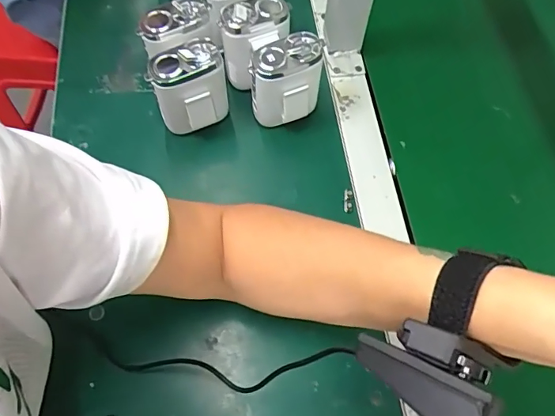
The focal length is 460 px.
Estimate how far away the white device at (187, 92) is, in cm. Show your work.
Edge pixels: (176, 46), (206, 127)
True size ≈ 8.3 cm
Size in the image = √((206 - 176)² + (127 - 46)²) = 86 px
Depth = focal length · true size / size in the image = 460 · 8.3 / 86 = 44.4 cm
